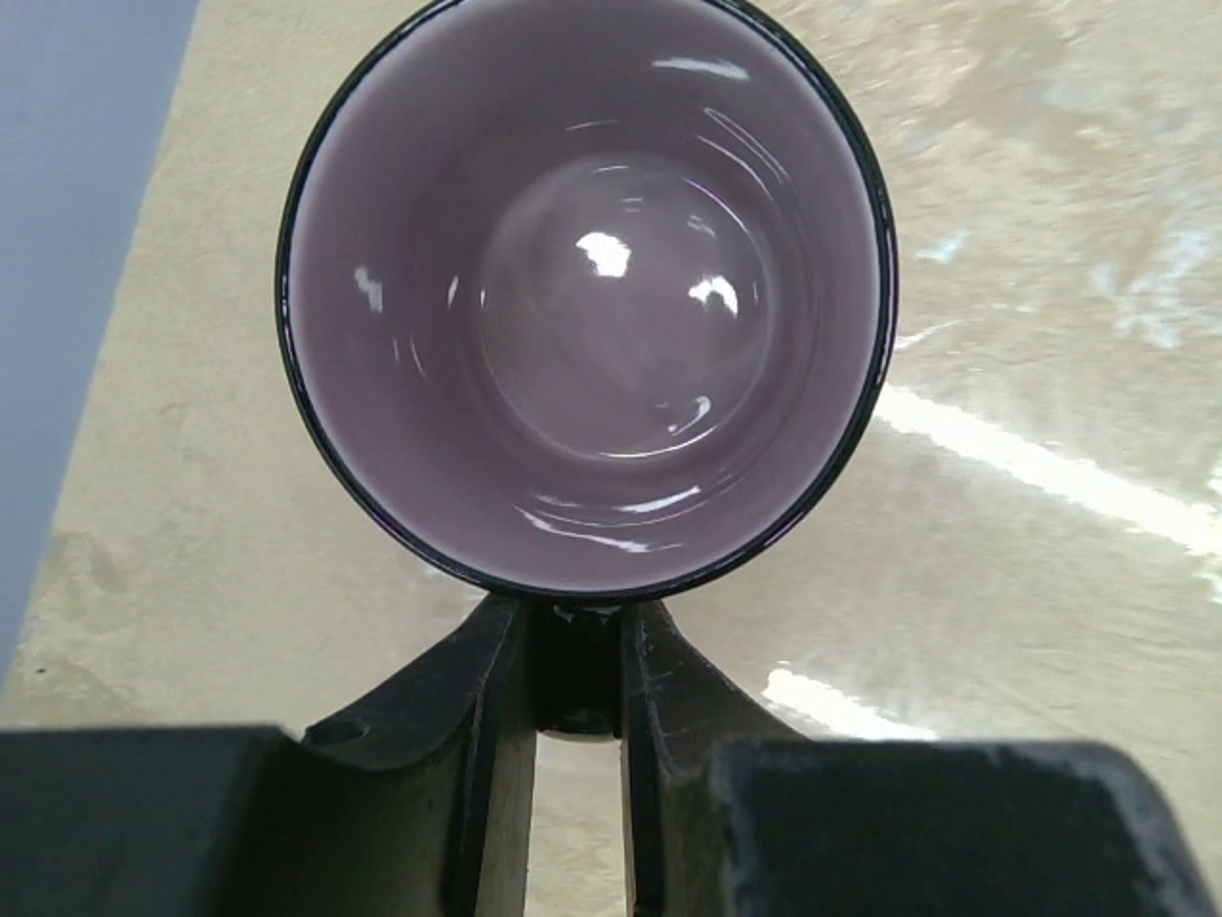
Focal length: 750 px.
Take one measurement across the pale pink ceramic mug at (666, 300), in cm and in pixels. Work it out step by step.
Actual size: about 9.0 cm
Opposite edges: (277, 300), (894, 300)
Size in pixels = 894 - 277 = 617 px
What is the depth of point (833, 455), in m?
0.105
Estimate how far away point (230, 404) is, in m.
0.219
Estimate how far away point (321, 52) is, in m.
0.205
